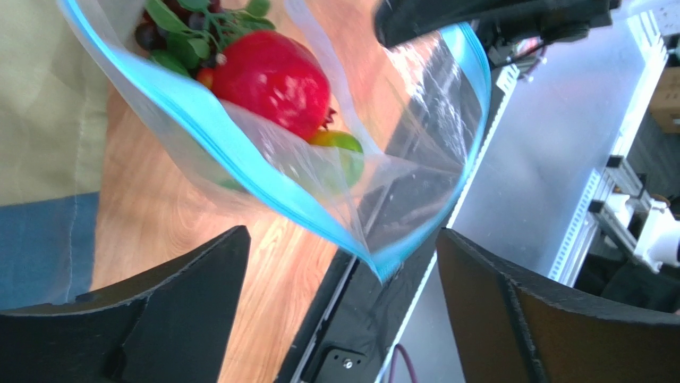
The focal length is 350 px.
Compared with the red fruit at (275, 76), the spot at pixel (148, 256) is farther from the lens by 0.115m.
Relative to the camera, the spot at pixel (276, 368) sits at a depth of 0.408m.
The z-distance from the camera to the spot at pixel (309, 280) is 0.411m.
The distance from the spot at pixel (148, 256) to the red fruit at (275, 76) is 0.221m.
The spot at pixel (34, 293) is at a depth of 0.207m.
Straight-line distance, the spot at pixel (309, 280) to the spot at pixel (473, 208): 0.285m.
